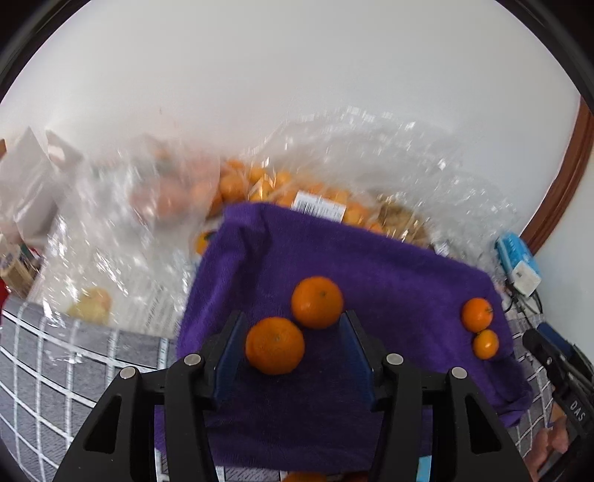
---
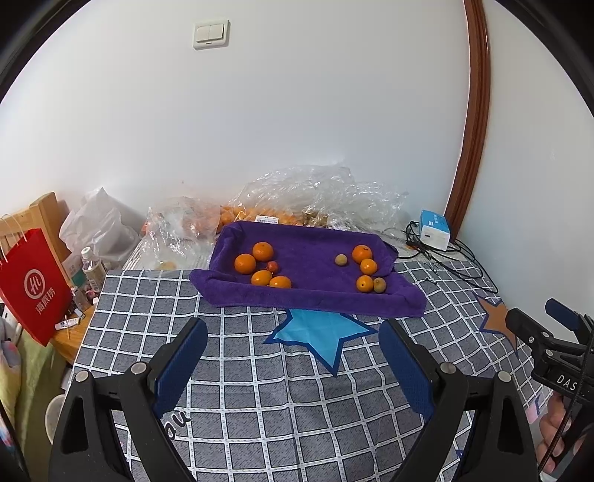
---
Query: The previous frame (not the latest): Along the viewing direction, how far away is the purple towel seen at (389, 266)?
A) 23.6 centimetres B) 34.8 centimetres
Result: A)
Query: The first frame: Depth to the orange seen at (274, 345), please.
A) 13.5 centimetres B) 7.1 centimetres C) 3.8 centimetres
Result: A)
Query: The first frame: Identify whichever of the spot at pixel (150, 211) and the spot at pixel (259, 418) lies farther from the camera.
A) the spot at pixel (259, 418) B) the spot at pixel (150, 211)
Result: B)
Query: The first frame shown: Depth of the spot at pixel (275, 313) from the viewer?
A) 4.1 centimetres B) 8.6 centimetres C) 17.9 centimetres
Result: C)
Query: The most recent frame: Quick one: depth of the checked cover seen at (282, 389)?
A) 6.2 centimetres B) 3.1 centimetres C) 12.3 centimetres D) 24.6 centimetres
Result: D)
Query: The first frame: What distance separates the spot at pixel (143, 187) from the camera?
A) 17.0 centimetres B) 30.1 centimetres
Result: A)
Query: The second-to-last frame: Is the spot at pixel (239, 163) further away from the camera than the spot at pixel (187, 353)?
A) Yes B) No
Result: A)
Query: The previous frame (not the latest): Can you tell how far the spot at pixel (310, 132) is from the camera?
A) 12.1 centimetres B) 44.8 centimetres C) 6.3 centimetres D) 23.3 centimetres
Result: D)
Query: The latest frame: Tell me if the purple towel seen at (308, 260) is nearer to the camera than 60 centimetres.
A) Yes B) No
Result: A)
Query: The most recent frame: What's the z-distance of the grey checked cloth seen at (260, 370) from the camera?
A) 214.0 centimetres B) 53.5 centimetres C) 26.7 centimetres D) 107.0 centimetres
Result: C)
